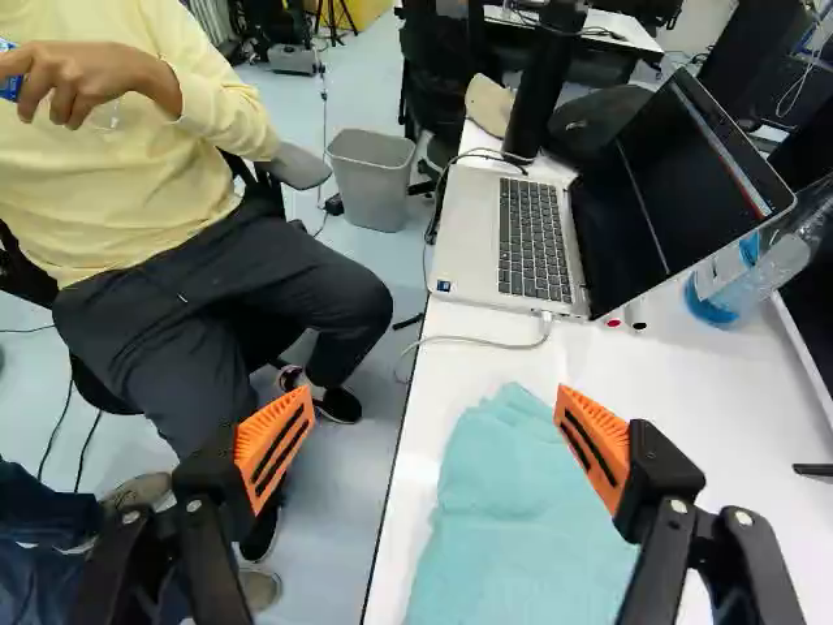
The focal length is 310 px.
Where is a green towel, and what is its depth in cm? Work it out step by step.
Position in the image: (525, 550)
Edges: (438, 498), (631, 546)
Span in the image = sqrt((631 - 438)**2 + (546 - 498)**2) = 199 px
True span ~ 17.2 cm
Depth = focal length * true span / span in the image = 310 * 17.2 / 199 = 26.8 cm
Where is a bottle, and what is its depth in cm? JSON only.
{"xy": [726, 287], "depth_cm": 40.0}
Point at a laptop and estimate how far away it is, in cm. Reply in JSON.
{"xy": [681, 185], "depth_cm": 35.9}
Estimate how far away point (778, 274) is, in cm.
36.1
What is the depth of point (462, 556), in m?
0.25
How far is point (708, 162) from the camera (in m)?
0.34
